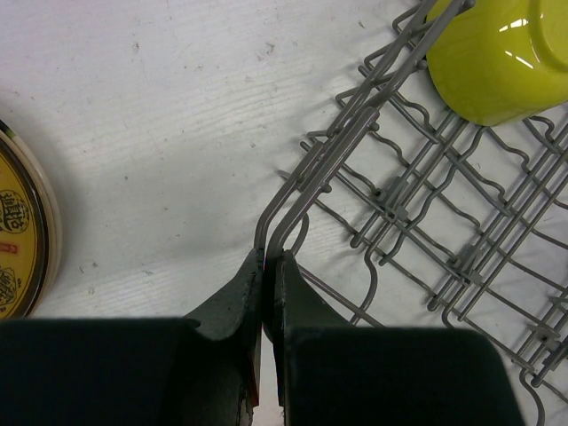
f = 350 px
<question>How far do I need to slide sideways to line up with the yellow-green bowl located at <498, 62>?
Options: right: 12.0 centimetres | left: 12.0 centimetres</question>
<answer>right: 12.0 centimetres</answer>
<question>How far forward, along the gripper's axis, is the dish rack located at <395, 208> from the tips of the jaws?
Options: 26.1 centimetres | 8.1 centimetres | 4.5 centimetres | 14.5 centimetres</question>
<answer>8.1 centimetres</answer>
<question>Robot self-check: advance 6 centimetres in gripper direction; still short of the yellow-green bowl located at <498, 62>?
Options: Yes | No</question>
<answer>Yes</answer>
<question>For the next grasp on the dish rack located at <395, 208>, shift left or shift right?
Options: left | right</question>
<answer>right</answer>
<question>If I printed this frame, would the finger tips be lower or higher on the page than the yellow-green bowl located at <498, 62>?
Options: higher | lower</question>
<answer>lower</answer>
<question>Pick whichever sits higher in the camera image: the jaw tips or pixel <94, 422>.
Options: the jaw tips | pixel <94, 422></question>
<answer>the jaw tips</answer>
